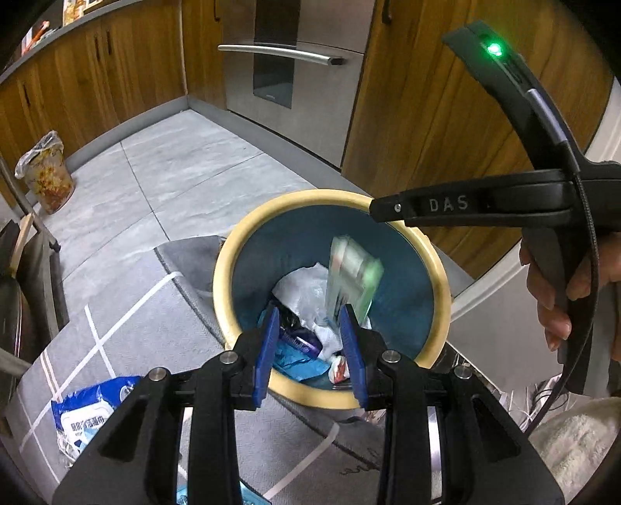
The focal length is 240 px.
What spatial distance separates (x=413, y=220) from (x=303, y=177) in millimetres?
683

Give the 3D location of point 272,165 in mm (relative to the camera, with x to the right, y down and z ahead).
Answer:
(-119, -306, 769)

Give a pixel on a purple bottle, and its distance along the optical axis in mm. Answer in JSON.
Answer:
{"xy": [299, 342], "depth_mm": 394}

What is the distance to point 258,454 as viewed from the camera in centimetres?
15.7

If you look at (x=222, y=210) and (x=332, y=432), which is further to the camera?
(x=222, y=210)

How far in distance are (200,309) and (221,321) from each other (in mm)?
52

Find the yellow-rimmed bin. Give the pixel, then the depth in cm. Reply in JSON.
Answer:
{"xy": [439, 272], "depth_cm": 25.1}

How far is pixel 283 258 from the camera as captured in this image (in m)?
0.363

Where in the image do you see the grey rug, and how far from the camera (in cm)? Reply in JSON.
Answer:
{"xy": [128, 350], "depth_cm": 19.3}

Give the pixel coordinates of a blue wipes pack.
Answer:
[89, 412]

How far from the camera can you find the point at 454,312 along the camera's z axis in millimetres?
423

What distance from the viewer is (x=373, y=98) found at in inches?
15.62

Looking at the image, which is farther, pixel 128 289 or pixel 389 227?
pixel 389 227

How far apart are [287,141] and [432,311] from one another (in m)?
0.643

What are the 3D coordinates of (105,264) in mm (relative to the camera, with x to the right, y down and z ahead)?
(-565, 27, 487)

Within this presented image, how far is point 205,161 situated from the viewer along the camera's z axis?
0.764 metres

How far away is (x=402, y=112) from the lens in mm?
373

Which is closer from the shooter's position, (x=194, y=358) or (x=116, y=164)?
(x=194, y=358)

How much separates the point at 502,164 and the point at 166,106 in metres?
1.445

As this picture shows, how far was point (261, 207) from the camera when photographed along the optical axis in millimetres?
279

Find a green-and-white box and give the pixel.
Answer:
[351,280]

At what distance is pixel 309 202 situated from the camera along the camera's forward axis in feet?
0.995
